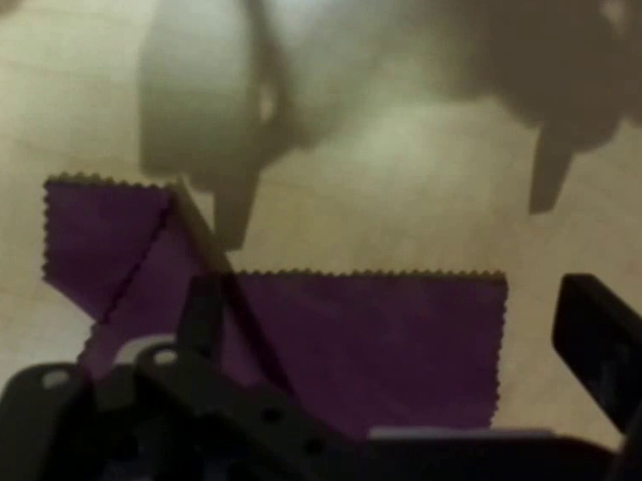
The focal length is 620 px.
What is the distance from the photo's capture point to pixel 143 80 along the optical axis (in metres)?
0.17

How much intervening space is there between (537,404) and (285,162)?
12.0cm

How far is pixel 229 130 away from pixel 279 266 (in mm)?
43

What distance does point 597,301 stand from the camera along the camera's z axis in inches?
5.77

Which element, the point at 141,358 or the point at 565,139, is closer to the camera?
the point at 141,358

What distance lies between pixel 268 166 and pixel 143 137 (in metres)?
0.04

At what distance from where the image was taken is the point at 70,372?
105mm

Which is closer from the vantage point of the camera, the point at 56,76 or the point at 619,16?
the point at 56,76

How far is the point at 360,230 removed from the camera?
0.617ft

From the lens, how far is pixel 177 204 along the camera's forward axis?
0.564 ft

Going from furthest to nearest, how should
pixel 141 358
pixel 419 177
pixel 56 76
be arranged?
pixel 419 177 > pixel 56 76 > pixel 141 358

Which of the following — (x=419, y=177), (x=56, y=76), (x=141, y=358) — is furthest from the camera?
(x=419, y=177)

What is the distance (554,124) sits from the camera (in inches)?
7.60

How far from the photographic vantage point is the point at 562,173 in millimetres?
198

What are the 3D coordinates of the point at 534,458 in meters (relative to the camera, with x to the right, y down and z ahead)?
(0.031, 0.032, 0.094)

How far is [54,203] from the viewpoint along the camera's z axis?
0.17m

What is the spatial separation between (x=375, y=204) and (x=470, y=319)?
0.05 m

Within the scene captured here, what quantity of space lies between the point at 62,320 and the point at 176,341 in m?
0.07

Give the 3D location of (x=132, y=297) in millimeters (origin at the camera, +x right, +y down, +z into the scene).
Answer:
(-53, 16, 172)

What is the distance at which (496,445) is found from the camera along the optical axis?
0.317ft

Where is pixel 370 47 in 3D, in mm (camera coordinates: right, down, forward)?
(14, -54, 176)

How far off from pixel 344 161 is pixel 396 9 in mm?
44

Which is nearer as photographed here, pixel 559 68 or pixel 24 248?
pixel 24 248
